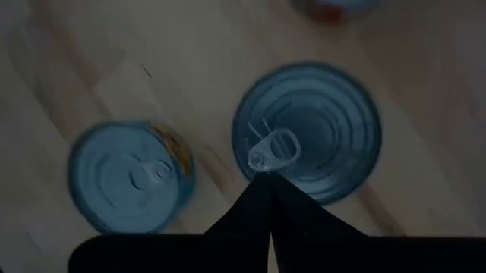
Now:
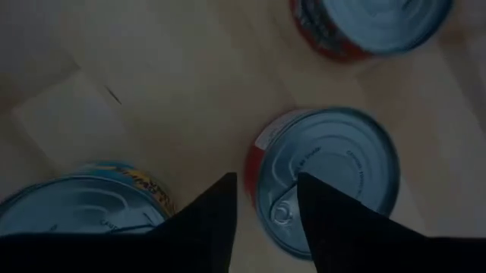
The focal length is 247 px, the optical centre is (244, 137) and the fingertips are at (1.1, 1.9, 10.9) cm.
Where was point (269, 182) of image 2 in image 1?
[245, 132]
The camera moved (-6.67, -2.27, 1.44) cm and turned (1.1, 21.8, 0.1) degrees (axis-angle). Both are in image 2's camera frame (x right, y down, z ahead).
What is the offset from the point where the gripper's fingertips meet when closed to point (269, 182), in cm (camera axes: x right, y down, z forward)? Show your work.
In image 1: (245, 132)
Lens distortion: small
Corrected for the turn = (245, 132) rotated by (-1.1, -21.8, -0.1) degrees = (146, 137)
Disparity in x = 146 - 269 = -123 px
Pixels from centre = 146 - 244 = -98 px
Depth = (focal length × move right - pixels from centre × move ahead) / disparity = (247 × (-6.67) - (-98) × 1.44) / (-123) = (-1647.49 - (-141.12)) / (-123) = -1506.37 / (-123) = 12.2 cm
Right of the camera = (x - centre x) × depth / focal length = (269 - 244) × 12.2 / 247 = 1.2 cm
Down from the camera = (y - centre y) × depth / focal length = (182 - 137) × 12.2 / 247 = 2.2 cm
From the fingertips = (right, down, depth) - fingertips = (1.2, 2.2, 12.2) - (1.1, 1.9, 10.9) = (0.1, 0.3, 1.3) cm
Between the fingers? maybe
